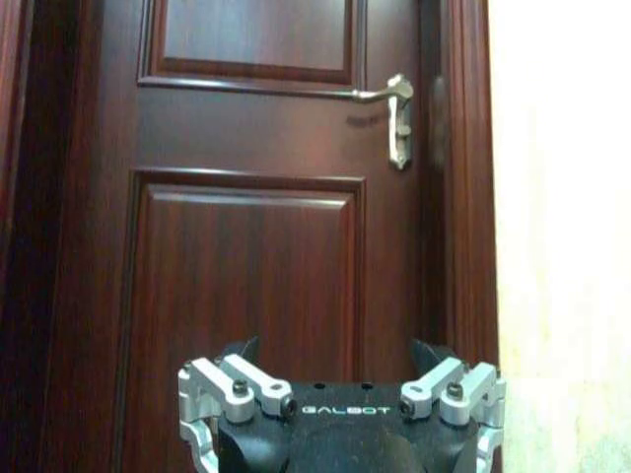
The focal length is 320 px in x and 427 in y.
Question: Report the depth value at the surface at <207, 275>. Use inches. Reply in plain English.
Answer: The camera is separated from the surface at <207, 275> by 23 in.

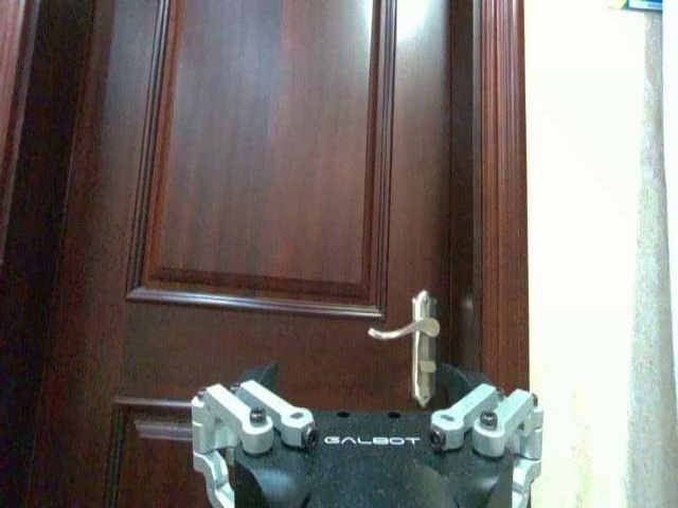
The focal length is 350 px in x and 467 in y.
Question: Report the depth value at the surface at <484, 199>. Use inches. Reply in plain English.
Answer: The camera is separated from the surface at <484, 199> by 21 in.

